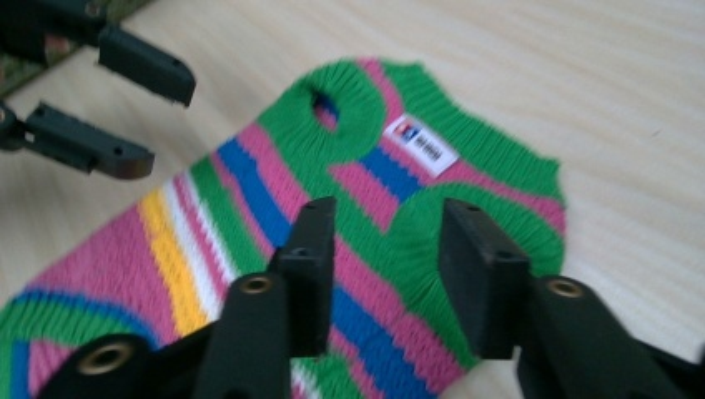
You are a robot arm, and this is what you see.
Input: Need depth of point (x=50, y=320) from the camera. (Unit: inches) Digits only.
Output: 7
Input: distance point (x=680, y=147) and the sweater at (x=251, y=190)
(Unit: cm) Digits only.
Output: 20
